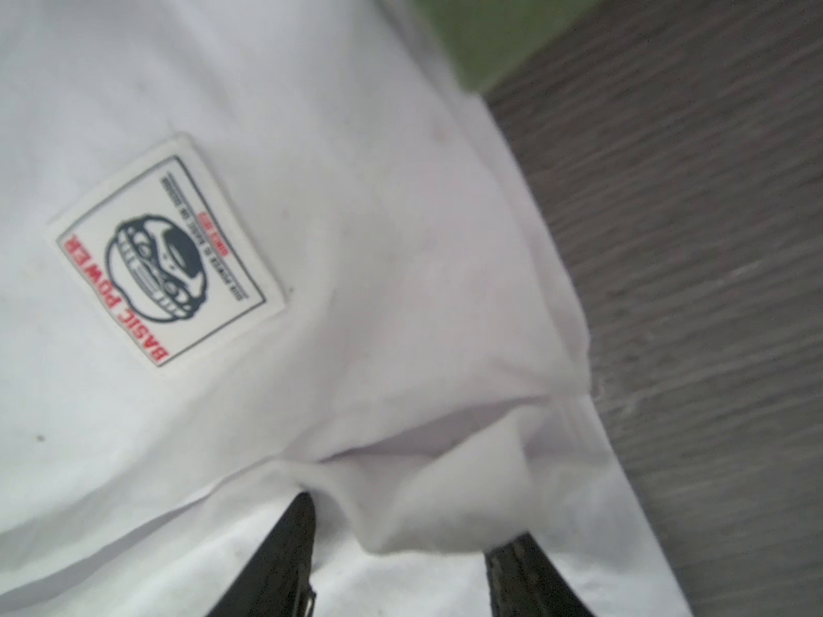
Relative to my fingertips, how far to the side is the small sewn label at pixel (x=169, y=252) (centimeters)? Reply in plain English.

The left/right gap between the gripper fingers and the small sewn label at pixel (x=169, y=252) measures 5.5 cm left.

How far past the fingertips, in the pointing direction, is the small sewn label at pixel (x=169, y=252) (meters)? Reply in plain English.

For the fingertips to be even with the small sewn label at pixel (x=169, y=252), the arm must advance 0.013 m.

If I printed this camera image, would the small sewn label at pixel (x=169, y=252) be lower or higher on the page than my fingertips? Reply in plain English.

In the camera image, the small sewn label at pixel (x=169, y=252) appears higher than the fingertips.

